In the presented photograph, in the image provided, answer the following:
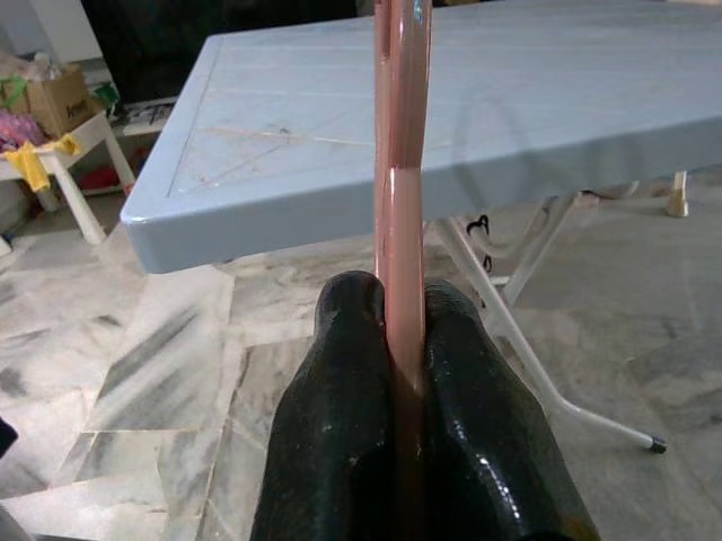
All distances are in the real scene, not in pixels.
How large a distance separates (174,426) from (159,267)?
0.933 m

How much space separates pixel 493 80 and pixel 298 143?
0.235 metres

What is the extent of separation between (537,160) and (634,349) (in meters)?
1.018

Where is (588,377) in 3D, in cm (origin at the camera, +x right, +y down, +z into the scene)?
(54.2, 25.5, 109.2)

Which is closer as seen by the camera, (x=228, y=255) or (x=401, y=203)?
(x=401, y=203)

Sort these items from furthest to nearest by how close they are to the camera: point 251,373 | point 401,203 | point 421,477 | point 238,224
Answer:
point 251,373 → point 238,224 → point 401,203 → point 421,477

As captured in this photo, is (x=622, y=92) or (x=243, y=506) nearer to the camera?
(x=622, y=92)

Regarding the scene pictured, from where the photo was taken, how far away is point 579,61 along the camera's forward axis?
511 millimetres

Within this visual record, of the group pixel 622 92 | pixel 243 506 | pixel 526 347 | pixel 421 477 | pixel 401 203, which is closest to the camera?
pixel 421 477

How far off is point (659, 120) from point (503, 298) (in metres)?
0.443

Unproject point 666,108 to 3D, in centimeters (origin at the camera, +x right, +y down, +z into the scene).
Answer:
(24.6, -13.2, 36.7)

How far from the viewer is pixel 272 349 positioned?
128.7 cm

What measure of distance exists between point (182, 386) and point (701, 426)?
4.003ft

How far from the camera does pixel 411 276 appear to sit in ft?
0.256

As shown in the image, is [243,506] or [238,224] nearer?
[238,224]

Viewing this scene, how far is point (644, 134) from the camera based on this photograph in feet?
1.125

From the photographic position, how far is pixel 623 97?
0.398 metres

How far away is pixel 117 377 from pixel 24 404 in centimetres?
25.4

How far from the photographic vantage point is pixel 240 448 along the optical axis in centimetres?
104.2

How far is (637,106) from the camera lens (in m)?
0.376

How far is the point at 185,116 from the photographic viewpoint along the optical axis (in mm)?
499

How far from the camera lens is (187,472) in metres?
1.007

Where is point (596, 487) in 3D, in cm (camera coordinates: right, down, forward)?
(45.5, 42.1, 88.3)
